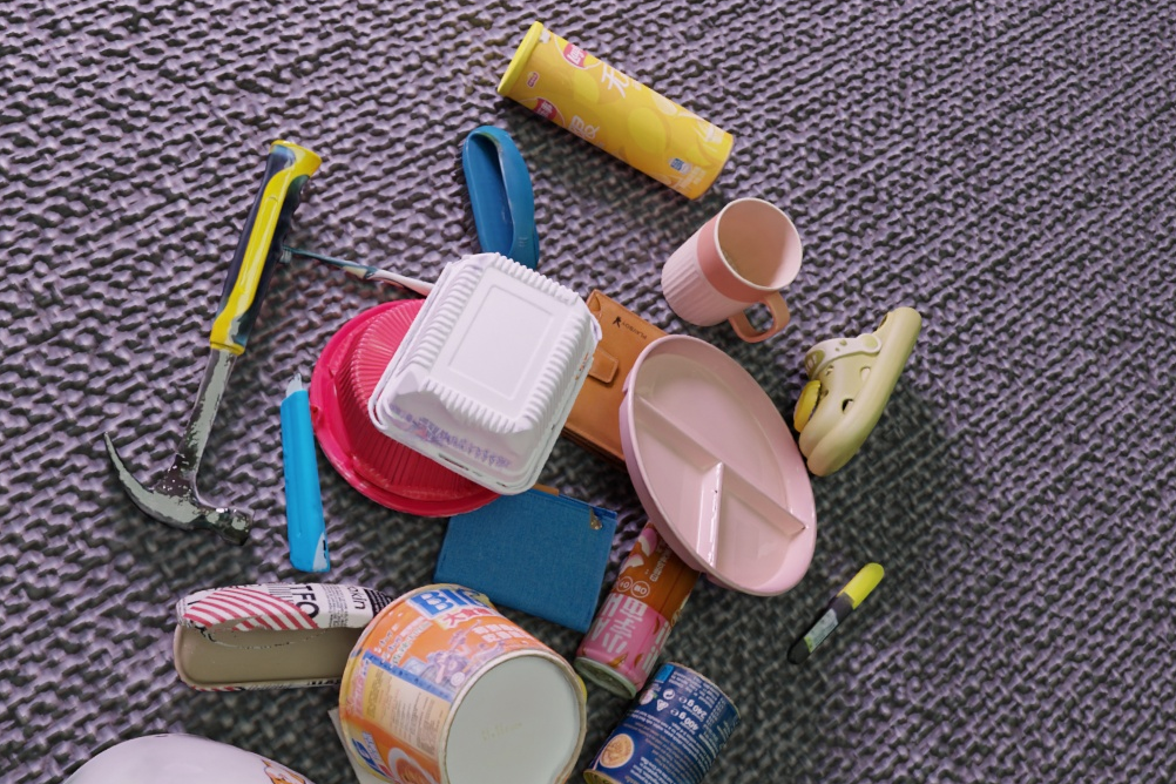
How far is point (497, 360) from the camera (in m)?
0.771
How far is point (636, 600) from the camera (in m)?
0.841
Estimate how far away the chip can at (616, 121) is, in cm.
98.7
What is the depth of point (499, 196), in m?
0.901
